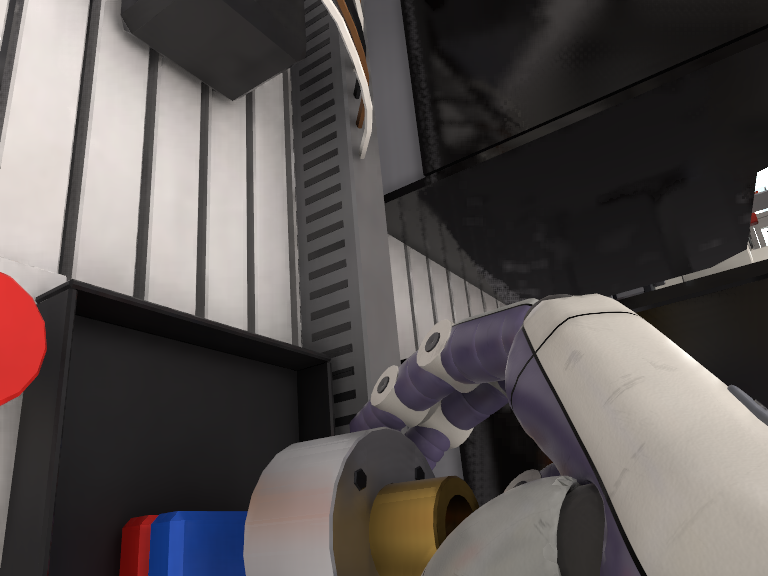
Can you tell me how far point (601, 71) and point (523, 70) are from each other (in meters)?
0.046

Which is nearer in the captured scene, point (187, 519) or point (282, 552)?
point (282, 552)

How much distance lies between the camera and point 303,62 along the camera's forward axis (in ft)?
1.244

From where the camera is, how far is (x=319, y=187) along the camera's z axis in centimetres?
34.2

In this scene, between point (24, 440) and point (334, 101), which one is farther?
point (334, 101)

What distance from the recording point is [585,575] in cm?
8.7

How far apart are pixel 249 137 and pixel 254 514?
222 mm

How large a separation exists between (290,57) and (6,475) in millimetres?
207

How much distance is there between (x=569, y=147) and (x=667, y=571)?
12.18 inches

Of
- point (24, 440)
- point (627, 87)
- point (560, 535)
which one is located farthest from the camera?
point (627, 87)

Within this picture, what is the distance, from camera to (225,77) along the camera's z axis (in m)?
0.305

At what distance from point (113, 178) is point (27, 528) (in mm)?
134

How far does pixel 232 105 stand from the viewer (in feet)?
1.080

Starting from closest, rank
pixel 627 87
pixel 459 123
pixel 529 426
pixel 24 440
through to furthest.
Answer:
pixel 529 426 < pixel 24 440 < pixel 627 87 < pixel 459 123

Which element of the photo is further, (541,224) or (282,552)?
(541,224)

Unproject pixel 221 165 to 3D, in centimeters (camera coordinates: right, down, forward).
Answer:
(-7.8, -5.9, 30.8)

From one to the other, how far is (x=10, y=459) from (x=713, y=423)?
18.7 cm

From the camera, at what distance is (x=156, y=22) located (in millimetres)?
271

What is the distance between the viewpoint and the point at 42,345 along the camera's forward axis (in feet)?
0.553

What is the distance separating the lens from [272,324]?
0.306 metres

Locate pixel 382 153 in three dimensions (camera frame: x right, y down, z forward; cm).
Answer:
(-0.1, -8.8, 41.9)

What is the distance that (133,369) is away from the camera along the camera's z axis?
23.1 cm

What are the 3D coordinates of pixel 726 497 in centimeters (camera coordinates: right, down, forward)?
(4.0, 2.5, 7.5)
